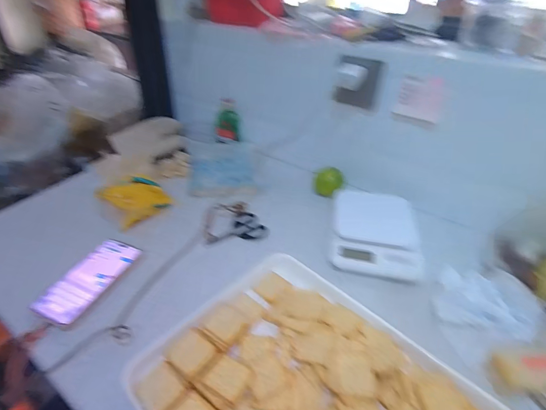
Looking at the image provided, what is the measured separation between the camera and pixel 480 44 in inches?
23.02

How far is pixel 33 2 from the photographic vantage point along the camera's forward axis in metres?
1.640

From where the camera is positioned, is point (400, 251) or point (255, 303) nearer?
point (255, 303)

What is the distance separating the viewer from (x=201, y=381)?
39.5 cm

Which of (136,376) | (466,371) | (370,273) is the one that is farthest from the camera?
(370,273)

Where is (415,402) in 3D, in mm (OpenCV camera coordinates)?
(158, 219, 396)

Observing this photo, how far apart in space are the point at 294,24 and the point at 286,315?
0.562 m

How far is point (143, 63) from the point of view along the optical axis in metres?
0.858

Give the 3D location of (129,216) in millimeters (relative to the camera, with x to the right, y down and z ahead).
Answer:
(-267, 22, 603)

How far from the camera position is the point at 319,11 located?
0.684 m

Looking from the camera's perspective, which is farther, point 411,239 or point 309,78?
point 309,78

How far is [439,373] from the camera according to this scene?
429 mm

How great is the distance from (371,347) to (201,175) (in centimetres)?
46.6

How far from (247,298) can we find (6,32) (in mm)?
1938

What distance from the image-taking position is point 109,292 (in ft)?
1.651

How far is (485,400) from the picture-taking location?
15.97 inches

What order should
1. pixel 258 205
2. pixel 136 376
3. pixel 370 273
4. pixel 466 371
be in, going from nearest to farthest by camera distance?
pixel 136 376, pixel 466 371, pixel 370 273, pixel 258 205

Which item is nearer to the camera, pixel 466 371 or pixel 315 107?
pixel 466 371

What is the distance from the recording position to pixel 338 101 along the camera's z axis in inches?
26.48

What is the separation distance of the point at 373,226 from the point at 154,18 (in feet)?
2.325

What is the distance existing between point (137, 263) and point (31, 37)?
1.856 m

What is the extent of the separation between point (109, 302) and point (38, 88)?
574mm

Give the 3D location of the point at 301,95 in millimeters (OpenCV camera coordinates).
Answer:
(61, -244, 736)
